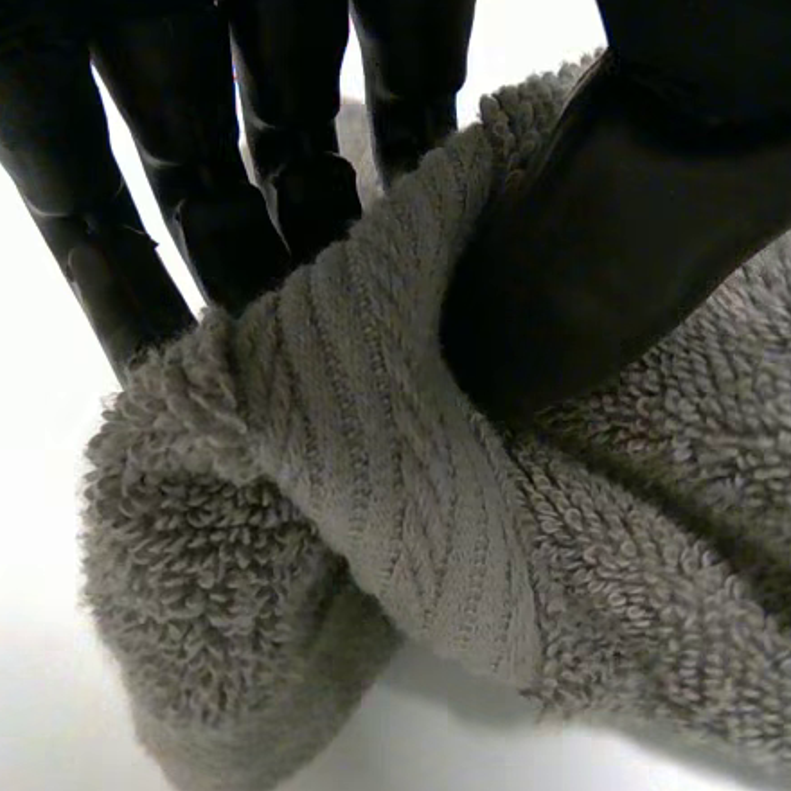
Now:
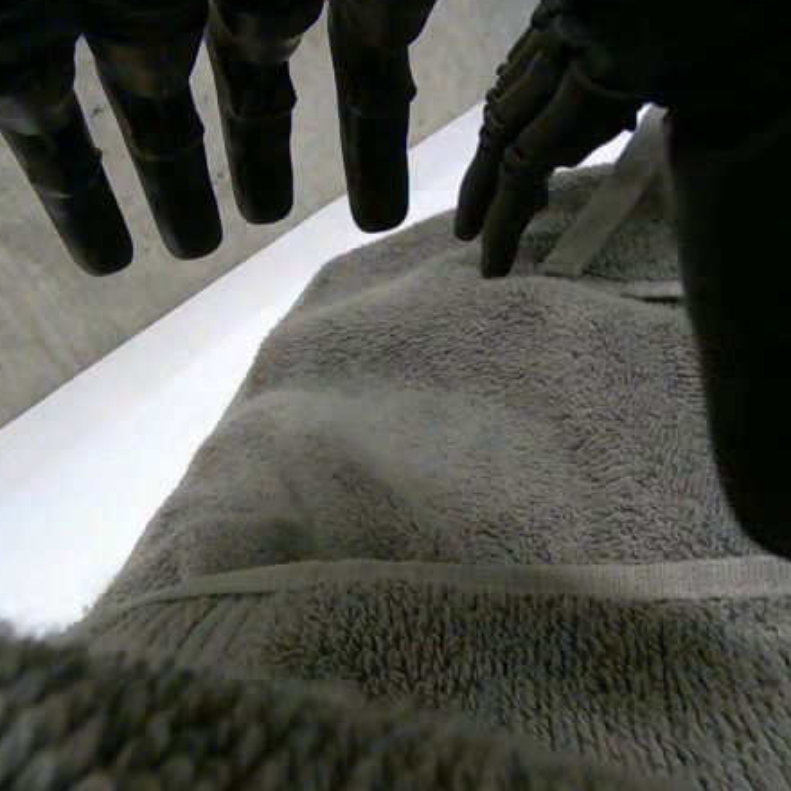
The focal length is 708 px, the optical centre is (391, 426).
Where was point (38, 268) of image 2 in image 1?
out of view
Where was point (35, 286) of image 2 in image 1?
out of view
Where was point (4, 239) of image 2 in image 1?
out of view
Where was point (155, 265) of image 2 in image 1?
out of view
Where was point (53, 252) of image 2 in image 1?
out of view
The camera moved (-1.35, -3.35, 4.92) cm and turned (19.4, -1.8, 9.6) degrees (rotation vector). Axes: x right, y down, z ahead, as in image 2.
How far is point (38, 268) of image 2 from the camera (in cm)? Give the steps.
Same point in image 1: out of view, so can't triangulate
Depth by eye ~ 55.2 cm
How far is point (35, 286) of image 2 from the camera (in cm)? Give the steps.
Same point in image 1: out of view, so can't triangulate
Depth by eye ~ 55.2 cm
